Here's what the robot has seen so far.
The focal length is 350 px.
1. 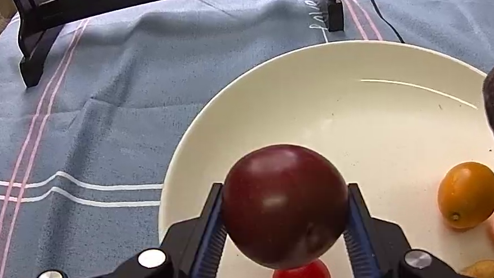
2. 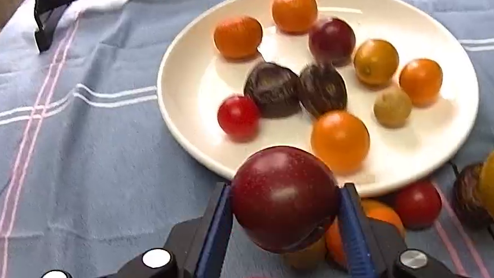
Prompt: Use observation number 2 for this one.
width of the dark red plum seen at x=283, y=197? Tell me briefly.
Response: About 1.4 inches.

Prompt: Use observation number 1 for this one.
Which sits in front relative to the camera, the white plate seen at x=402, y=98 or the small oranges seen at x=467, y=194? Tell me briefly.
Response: the small oranges

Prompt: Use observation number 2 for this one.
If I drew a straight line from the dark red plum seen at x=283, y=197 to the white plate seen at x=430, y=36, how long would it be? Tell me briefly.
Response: Roughly 10.2 inches.

